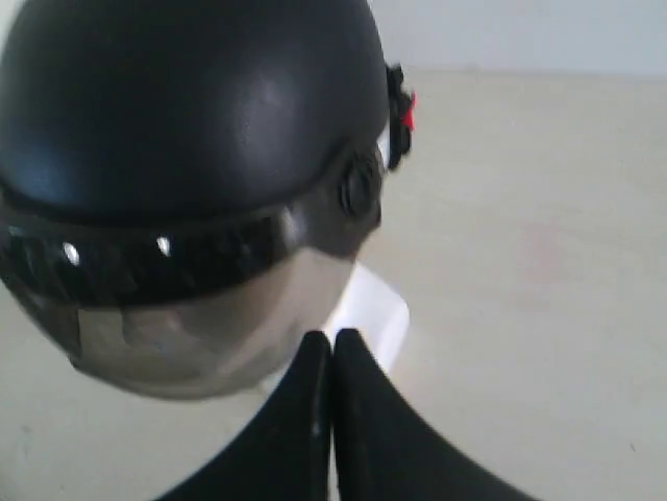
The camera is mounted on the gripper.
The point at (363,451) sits 2.8 inches from the camera.
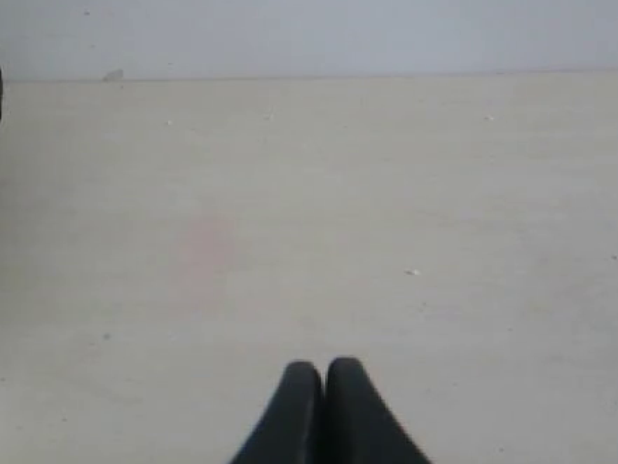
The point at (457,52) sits 25.5 inches from the camera.
